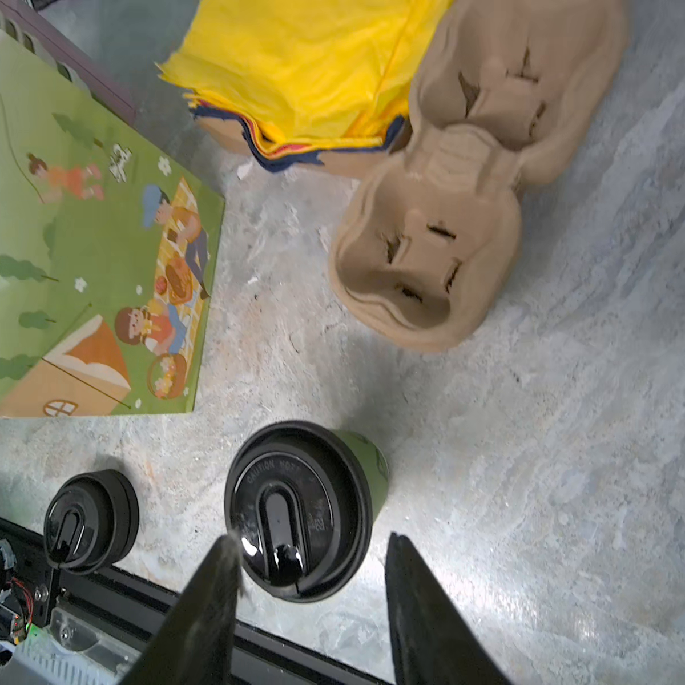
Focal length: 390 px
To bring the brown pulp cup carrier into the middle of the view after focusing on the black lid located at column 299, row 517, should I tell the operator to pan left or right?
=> right
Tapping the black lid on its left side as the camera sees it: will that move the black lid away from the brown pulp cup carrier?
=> no
